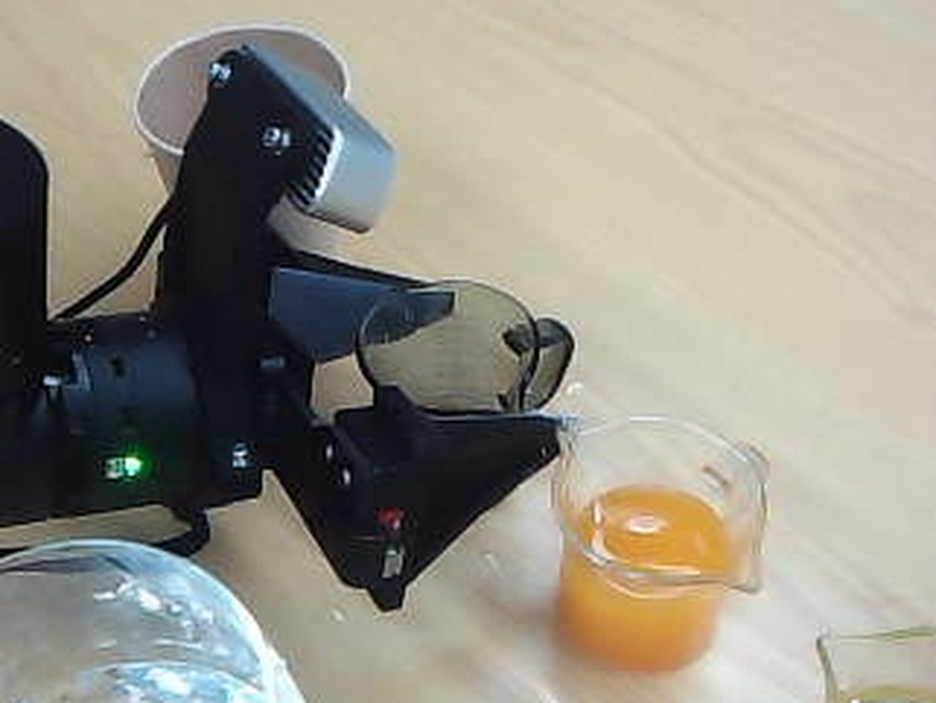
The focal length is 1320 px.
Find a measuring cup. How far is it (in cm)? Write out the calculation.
Pixel: (660, 503)
Edge pixels: (660, 418), (660, 669)
Apparent size = 669 - 418 = 251 px
Real size ≈ 7.7 cm
Distance = focal length * real size / apparent size = 1320 * 7.7 / 251 = 40.5 cm
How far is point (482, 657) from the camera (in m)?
0.419
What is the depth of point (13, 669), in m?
0.214
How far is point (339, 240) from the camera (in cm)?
53.7
